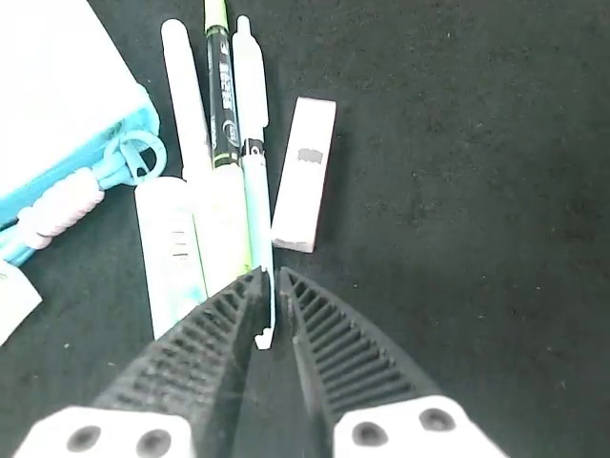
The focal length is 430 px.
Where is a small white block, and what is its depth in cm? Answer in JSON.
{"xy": [305, 172], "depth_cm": 16.9}
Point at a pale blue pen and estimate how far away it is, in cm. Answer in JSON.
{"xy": [250, 125], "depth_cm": 17.6}
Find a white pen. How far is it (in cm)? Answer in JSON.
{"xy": [182, 95], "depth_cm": 17.7}
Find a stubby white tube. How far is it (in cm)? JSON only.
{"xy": [172, 248], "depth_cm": 15.7}
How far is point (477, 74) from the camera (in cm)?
19.0
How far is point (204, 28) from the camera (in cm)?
20.2
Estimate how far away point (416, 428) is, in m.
0.074
